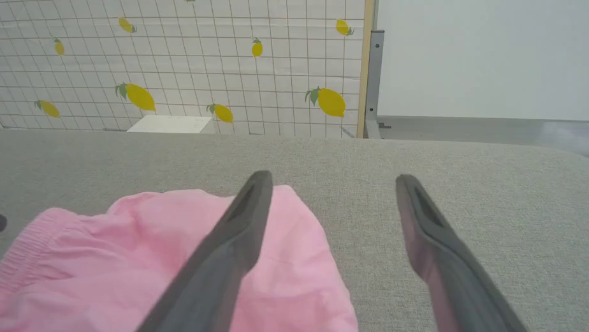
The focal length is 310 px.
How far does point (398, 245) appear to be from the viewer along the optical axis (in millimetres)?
260

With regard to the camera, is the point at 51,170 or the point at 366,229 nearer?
the point at 366,229

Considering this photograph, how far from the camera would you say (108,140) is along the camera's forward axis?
0.460 m

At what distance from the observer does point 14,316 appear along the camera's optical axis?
0.185 m

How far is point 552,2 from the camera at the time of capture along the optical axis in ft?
2.598

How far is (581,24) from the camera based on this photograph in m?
0.808

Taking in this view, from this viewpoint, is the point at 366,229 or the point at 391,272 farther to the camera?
the point at 366,229

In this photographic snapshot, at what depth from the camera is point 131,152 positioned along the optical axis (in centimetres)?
42.1

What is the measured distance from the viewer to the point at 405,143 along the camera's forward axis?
409 millimetres

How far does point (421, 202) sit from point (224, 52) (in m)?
0.874

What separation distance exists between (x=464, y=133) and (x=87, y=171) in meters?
1.101

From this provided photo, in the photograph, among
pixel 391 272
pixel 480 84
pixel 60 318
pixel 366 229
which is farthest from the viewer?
pixel 480 84

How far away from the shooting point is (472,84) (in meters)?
0.965

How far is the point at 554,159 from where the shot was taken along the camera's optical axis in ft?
1.185

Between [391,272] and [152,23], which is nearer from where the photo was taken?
[391,272]

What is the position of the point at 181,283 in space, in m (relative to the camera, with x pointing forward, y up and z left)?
(0.070, -0.025, 0.024)

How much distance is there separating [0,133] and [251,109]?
0.570m

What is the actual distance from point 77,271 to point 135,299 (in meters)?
0.045

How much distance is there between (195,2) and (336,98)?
446 millimetres

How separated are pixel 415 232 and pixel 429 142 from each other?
364 mm

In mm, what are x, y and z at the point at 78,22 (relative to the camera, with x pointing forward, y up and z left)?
(881, 395, 593)

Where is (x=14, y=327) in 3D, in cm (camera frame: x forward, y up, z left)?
(18.3, -8.9, 15.4)

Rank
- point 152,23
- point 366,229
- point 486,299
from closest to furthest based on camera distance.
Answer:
point 486,299, point 366,229, point 152,23
